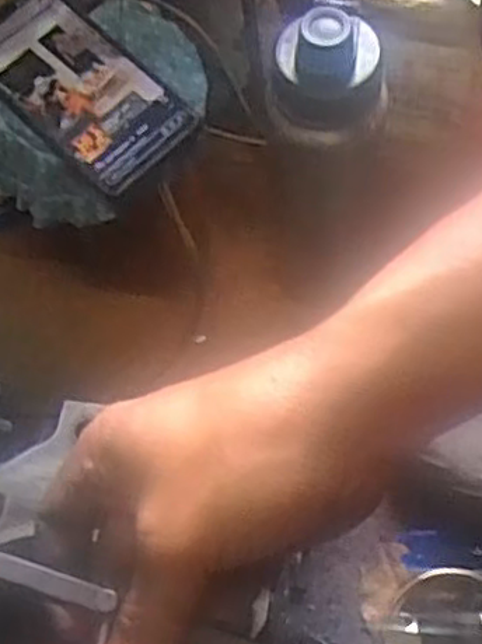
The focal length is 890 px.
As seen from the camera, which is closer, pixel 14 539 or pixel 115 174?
pixel 14 539

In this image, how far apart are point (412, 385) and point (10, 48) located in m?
0.443

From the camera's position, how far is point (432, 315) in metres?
0.262

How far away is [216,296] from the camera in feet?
2.437

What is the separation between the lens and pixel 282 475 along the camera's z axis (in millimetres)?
256

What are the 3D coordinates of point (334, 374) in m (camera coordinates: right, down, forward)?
(0.027, 0.015, 0.259)

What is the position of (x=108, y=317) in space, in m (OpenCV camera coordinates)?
(-0.112, -0.003, 0.760)

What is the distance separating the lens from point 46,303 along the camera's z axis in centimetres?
77.3

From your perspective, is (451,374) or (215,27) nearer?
(451,374)

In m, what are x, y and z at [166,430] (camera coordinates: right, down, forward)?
(-0.023, 0.033, 0.272)

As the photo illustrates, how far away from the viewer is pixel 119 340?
75.0cm

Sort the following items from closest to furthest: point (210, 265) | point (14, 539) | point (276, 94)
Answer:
point (14, 539) < point (276, 94) < point (210, 265)

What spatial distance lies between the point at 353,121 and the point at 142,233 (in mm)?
268

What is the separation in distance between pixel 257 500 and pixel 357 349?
5.3 centimetres

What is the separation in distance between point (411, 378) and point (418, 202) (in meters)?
0.529

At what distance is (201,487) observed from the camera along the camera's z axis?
25.8 cm

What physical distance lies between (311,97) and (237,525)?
1.131 feet

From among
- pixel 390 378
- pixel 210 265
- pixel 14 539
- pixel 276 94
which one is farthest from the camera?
pixel 210 265

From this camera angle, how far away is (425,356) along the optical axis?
263mm

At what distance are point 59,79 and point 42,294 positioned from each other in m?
0.234

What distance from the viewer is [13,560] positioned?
1.025 ft

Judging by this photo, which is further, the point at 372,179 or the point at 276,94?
the point at 372,179

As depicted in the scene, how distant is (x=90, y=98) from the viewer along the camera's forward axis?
58.2 centimetres
